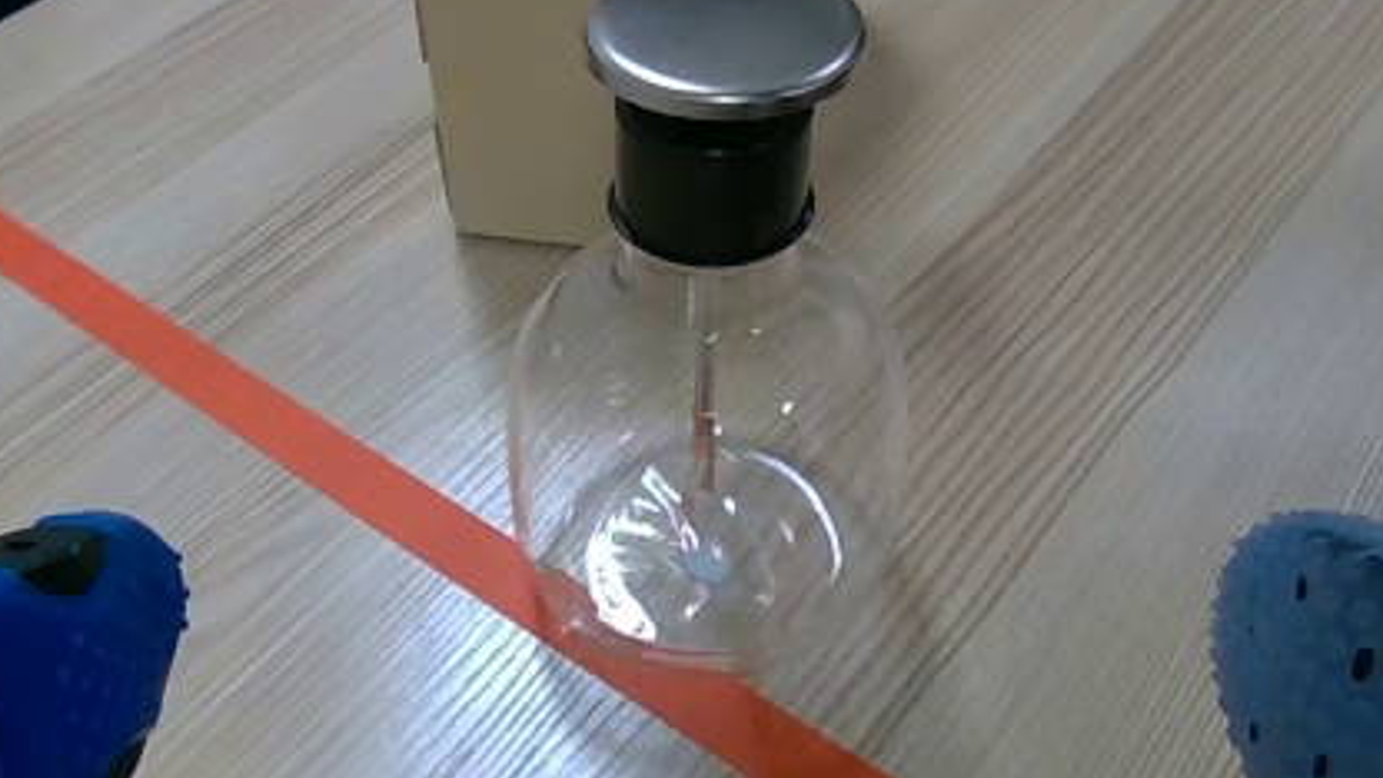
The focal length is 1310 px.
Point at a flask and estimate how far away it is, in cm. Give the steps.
Location: (709, 374)
Endpoints: (530, 314), (879, 314)
Size in pixels = 879 - 530 = 349 px
Actual size ~ 7.4 cm
Distance from the camera = focal length * actual size / size in pixels = 1310 * 7.4 / 349 = 27.8 cm
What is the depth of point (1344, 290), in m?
0.384
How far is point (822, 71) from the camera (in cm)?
21.7
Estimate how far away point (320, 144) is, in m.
0.460
